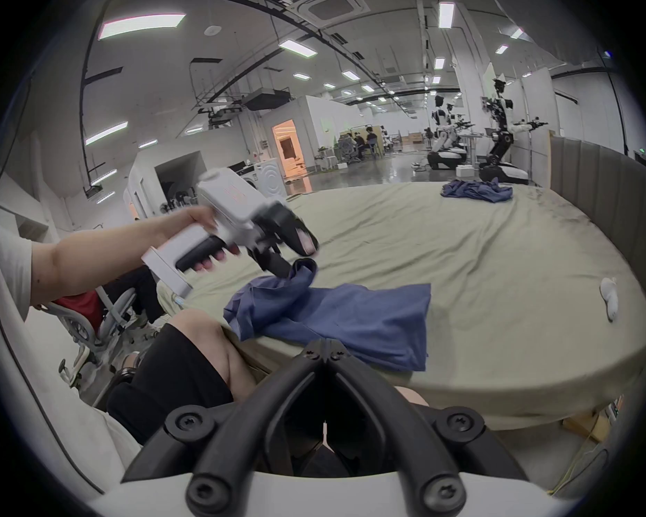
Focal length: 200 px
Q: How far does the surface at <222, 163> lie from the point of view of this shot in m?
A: 6.50
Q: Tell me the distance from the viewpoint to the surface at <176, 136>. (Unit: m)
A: 4.85
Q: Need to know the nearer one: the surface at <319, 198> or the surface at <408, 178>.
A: surface at <319, 198>
